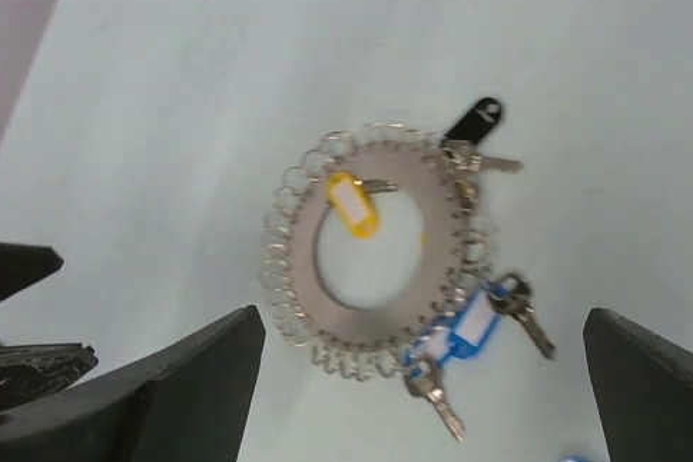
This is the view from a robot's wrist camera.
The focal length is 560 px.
### is the blue key tag located at x=473, y=326 more right than the gripper fingers
(Y/N)
Y

### If the gripper moves 3 inches in the direction it points, is it still short of the yellow key tag located at x=350, y=198, or not? (Y/N)
Y

### left/right distance from the fingertips to the yellow key tag located at x=350, y=198
Answer in a sentence.
Centering the tool tip on the yellow key tag located at x=350, y=198 calls for a sideways translation of 2.0 inches to the left.

### 9 inches forward along the gripper axis — would that still leave it short of the blue key tag located at x=473, y=326? (Y/N)
N

